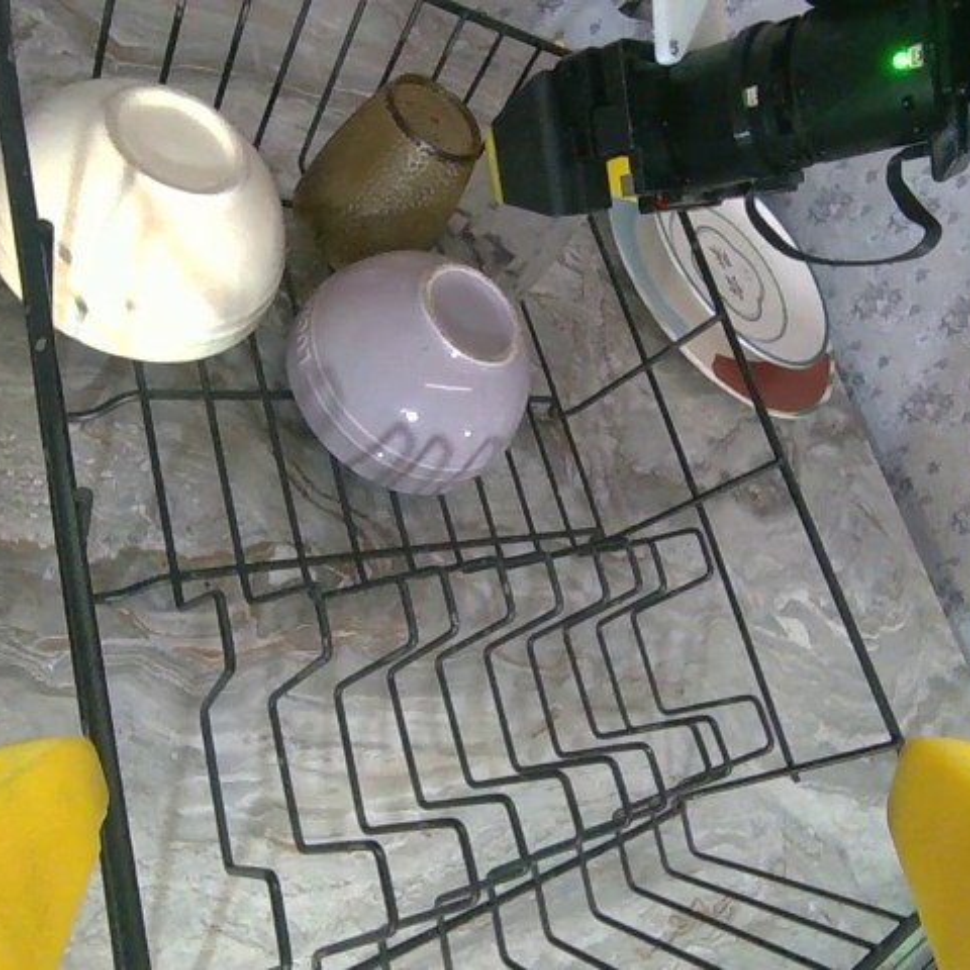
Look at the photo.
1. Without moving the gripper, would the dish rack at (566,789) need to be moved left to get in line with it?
yep
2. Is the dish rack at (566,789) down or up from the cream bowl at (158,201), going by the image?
down
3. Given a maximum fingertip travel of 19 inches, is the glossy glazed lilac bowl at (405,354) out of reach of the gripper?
nope
